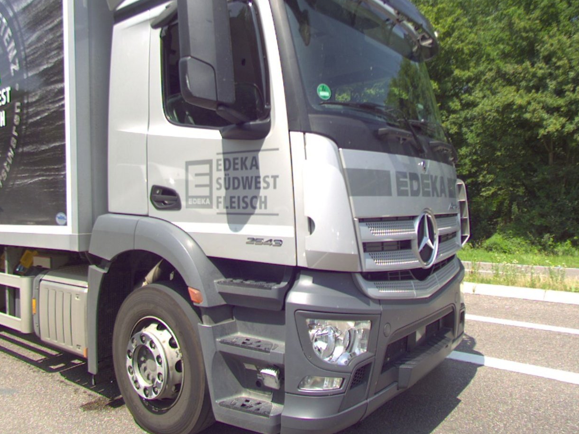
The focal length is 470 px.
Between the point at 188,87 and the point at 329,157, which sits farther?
the point at 188,87

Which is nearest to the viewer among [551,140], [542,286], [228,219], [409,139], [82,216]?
[228,219]

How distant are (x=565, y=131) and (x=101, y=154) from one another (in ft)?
65.2

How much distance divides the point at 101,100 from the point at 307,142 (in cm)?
187

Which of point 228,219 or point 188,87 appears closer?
point 228,219

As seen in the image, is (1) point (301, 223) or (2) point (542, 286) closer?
(1) point (301, 223)

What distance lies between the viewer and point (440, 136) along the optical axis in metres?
3.08

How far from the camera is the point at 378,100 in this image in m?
2.60

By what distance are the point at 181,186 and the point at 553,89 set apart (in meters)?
20.9

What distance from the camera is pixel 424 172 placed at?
2971 millimetres

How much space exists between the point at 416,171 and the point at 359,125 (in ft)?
2.13

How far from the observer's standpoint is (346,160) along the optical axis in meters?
2.39

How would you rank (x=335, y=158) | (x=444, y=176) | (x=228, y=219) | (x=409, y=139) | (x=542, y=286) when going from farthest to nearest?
(x=542, y=286), (x=444, y=176), (x=409, y=139), (x=228, y=219), (x=335, y=158)

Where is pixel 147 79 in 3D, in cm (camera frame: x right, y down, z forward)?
(-95, -89, 309)

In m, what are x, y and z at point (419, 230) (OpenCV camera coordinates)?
(0.75, 0.08, 2.79)

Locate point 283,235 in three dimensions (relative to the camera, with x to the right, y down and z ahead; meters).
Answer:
(-0.04, 0.10, 2.56)

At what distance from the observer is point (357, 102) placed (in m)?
2.57

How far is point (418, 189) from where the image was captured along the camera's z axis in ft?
9.30

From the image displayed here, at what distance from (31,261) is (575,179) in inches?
860

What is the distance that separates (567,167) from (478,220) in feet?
65.7

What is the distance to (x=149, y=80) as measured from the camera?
308 cm

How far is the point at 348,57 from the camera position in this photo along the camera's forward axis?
7.77 ft

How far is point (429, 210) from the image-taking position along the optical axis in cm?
291
